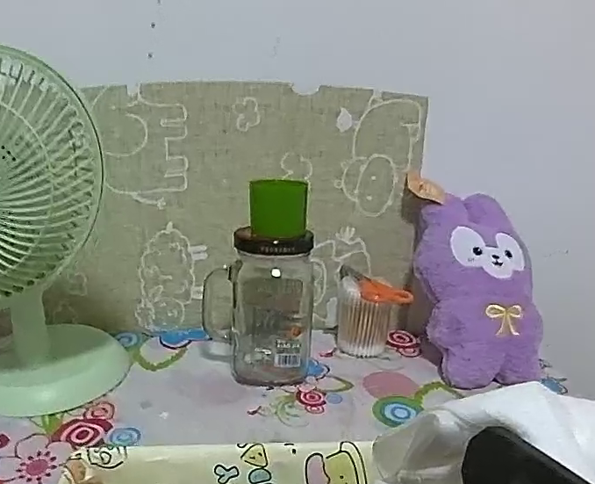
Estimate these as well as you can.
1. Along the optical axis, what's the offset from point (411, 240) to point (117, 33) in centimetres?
About -10.4 cm
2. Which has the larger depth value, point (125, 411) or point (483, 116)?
Point (483, 116)
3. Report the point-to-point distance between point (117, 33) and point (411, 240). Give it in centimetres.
About 40.4 cm
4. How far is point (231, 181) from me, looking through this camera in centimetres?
About 59.5 cm
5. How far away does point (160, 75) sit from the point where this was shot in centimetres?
About 55.5 cm
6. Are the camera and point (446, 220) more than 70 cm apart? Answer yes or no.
No
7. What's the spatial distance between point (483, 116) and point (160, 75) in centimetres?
About 36.6 cm
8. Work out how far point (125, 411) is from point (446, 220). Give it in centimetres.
About 38.5 cm
